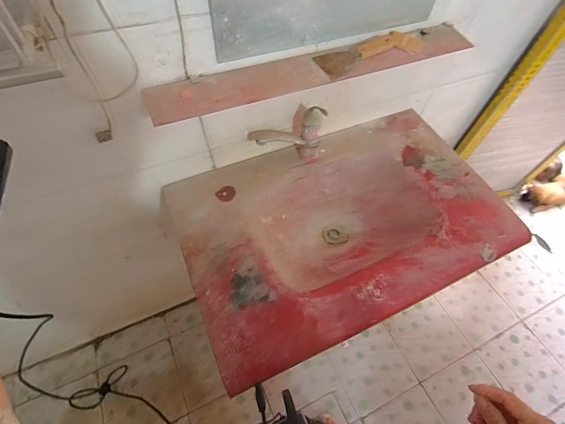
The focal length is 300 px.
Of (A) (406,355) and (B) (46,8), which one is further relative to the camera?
(A) (406,355)

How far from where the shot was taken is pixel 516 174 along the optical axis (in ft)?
5.247

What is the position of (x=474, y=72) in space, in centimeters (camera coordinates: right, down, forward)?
(62.8, -45.8, 97.8)

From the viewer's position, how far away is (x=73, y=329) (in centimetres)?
113.5

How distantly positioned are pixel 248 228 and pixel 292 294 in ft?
0.598

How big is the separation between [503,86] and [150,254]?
1.590m

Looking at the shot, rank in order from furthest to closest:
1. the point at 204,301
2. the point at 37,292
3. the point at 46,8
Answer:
1. the point at 37,292
2. the point at 204,301
3. the point at 46,8

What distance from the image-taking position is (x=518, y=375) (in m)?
1.301

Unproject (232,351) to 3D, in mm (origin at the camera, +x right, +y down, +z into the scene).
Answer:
(-94, 260, 561)

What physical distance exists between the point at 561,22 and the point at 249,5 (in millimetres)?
973

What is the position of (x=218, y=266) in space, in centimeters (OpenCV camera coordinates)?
(-13.8, 11.6, 63.8)

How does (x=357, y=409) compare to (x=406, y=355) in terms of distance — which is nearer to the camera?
(x=357, y=409)

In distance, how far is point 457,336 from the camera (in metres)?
1.389

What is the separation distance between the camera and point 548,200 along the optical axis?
1.768 metres

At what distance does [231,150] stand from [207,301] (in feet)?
1.211

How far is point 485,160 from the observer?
146.6 centimetres

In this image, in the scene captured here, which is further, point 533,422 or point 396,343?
point 396,343

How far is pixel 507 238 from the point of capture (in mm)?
733

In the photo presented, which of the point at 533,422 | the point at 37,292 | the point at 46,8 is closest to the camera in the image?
the point at 533,422

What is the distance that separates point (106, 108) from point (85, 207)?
872mm

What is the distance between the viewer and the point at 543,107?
1220 mm

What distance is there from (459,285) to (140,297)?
1.530 meters

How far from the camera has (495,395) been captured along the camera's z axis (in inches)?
14.59
